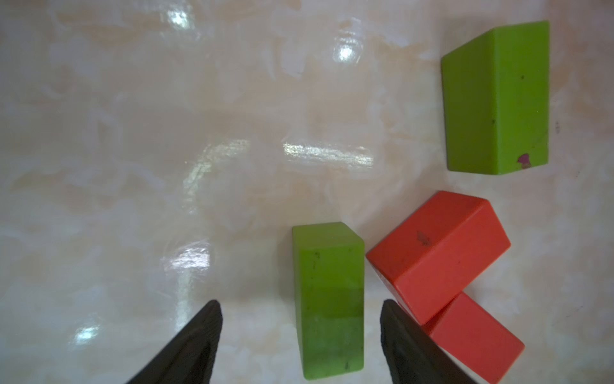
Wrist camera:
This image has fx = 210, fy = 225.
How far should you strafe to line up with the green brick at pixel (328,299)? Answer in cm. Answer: Approximately 1.1 centimeters to the right.
